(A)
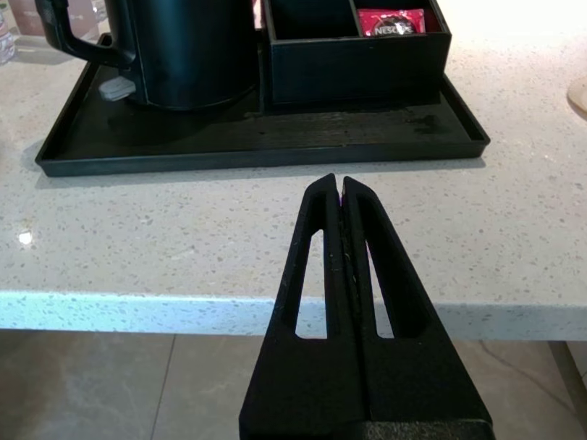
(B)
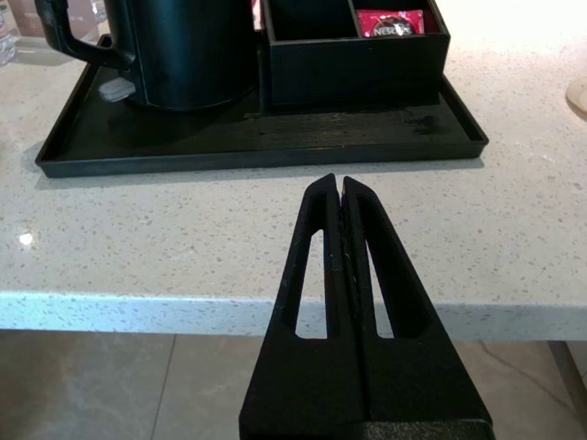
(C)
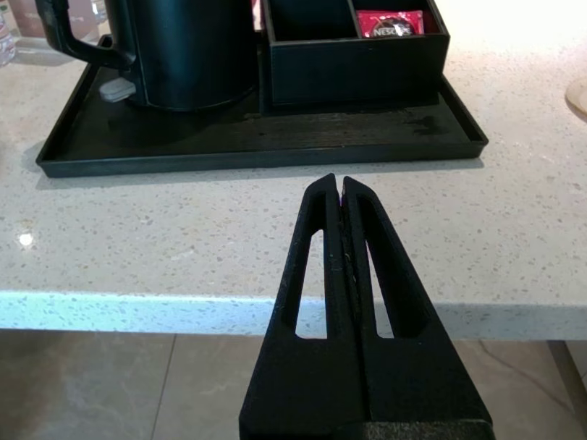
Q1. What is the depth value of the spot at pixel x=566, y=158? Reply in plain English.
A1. Around 39.5 cm.

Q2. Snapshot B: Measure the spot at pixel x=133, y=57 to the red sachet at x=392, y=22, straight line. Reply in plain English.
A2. About 25.2 cm.

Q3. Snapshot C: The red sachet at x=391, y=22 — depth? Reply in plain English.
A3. About 47.1 cm from the camera.

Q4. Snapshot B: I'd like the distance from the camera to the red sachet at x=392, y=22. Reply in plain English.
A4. Roughly 46.9 cm.

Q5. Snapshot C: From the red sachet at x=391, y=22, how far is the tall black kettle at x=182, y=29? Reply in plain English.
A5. Somewhere around 21.3 cm.

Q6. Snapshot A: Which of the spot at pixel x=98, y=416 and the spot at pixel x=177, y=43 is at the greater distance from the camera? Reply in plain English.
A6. Looks like the spot at pixel x=98, y=416.

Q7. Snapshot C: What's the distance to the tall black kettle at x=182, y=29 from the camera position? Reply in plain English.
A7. 38.2 cm, roughly.

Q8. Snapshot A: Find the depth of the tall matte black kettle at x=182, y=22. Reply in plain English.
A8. Estimated at 37.7 cm.

